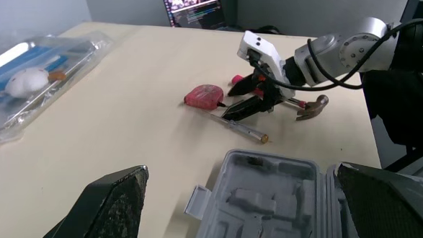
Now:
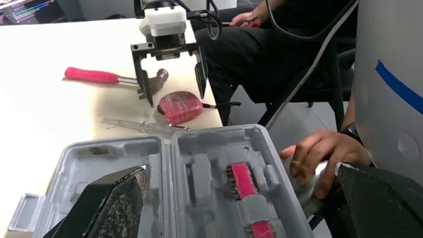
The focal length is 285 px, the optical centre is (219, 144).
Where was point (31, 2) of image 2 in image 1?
[203, 7]
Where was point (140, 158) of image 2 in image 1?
[291, 179]
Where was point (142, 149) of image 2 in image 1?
[294, 171]
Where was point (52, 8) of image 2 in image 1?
[217, 13]
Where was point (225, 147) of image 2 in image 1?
hidden
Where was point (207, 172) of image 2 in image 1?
hidden
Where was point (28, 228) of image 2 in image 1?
[198, 216]
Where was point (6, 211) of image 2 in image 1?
[178, 193]
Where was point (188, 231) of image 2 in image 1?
out of view
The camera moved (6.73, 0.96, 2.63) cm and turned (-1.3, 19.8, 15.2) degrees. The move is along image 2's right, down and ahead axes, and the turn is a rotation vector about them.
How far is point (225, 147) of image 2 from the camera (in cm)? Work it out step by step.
Match in image 1: hidden, so can't triangulate
Depth by eye: about 34.2 cm
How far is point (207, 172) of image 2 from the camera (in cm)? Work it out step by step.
Match in image 1: hidden, so can't triangulate
Depth by eye: about 30.5 cm
